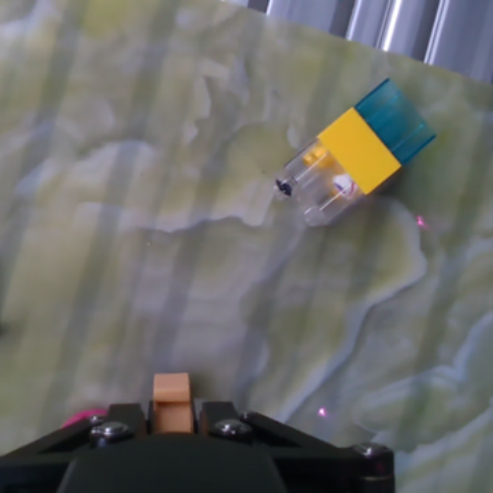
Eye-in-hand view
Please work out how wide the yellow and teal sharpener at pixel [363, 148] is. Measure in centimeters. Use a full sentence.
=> The real-world width of the yellow and teal sharpener at pixel [363, 148] is close to 3.2 cm.
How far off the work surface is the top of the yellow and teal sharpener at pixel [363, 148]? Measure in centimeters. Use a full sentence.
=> The top of the yellow and teal sharpener at pixel [363, 148] is 3.3 cm above the work surface.
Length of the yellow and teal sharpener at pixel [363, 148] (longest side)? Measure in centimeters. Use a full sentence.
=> End to end, the yellow and teal sharpener at pixel [363, 148] spans about 6.2 cm.
